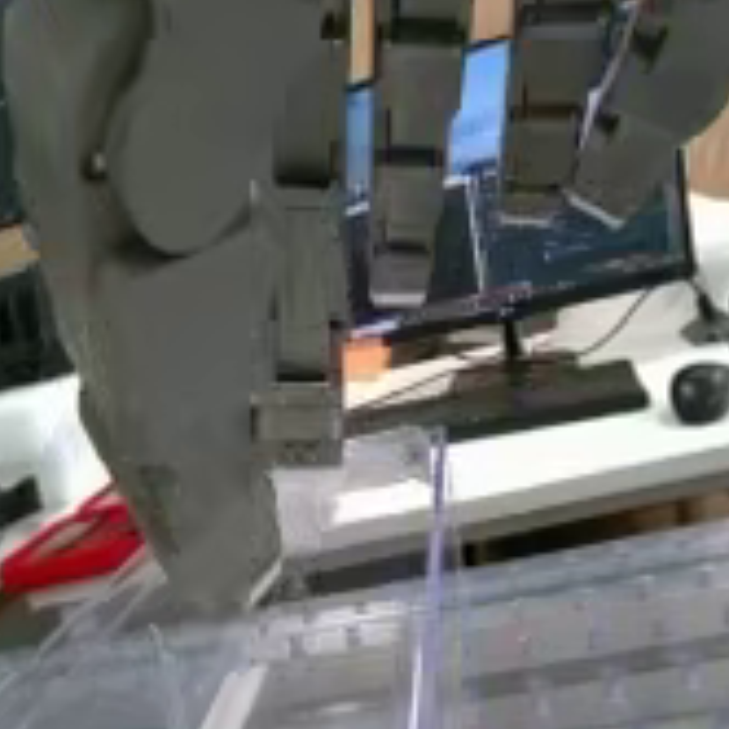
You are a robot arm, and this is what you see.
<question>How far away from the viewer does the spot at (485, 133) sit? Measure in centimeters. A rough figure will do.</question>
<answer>91</answer>
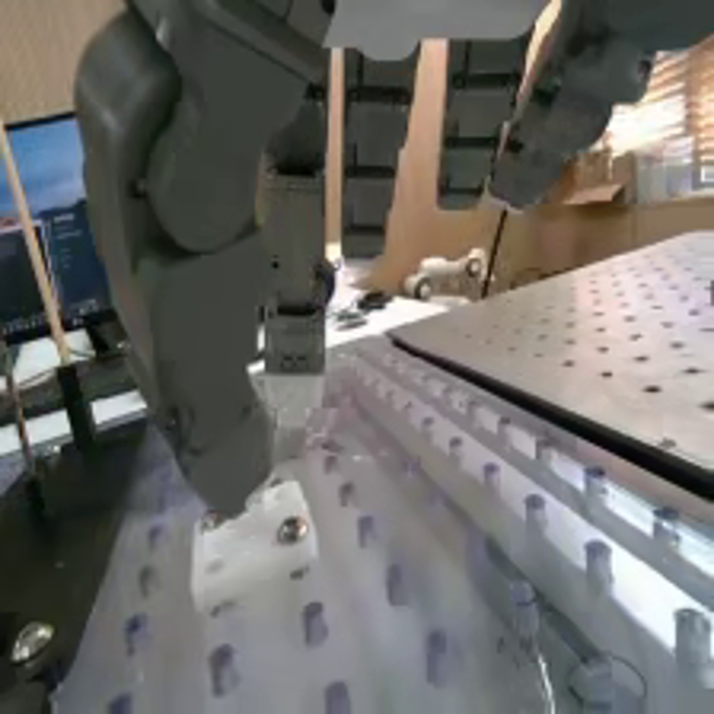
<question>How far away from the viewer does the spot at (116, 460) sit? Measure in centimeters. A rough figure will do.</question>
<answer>23</answer>
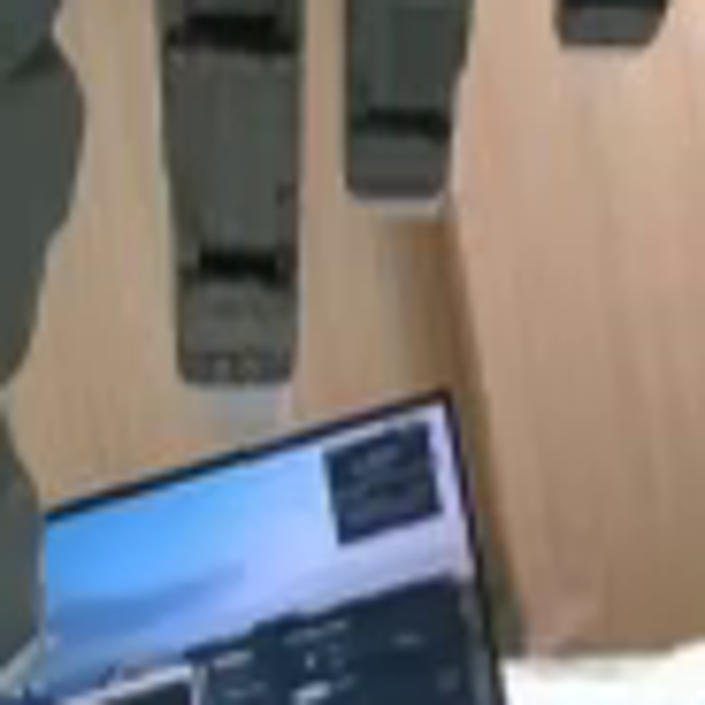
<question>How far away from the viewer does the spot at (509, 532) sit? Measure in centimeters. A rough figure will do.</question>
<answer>262</answer>
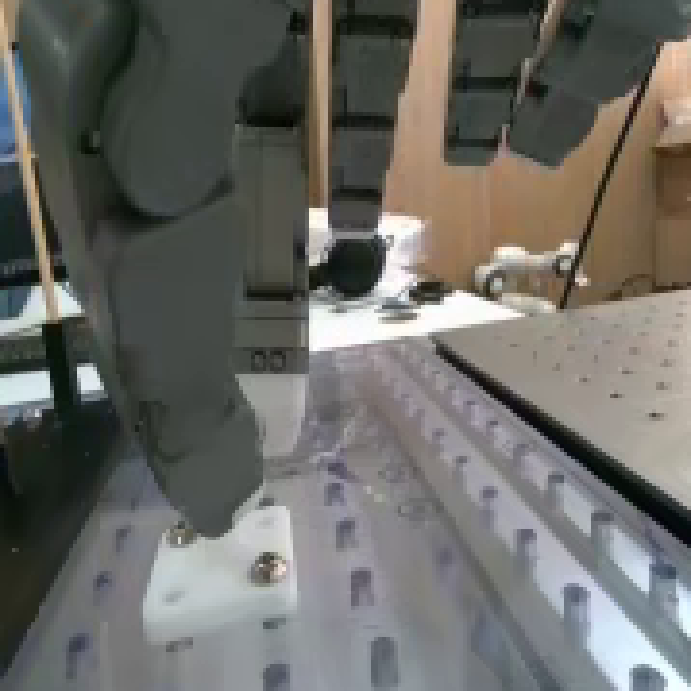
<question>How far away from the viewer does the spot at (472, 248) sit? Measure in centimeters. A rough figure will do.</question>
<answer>274</answer>
